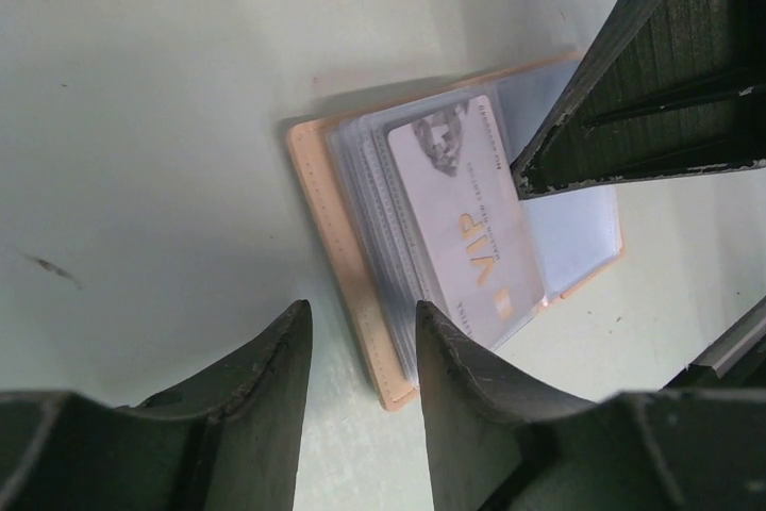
real length of the pale grey VIP card at (448, 146) in centimetres?
=> Approximately 9 cm.
Depth reading at the pale grey VIP card at (448, 146) in centimetres?
=> Approximately 16 cm.
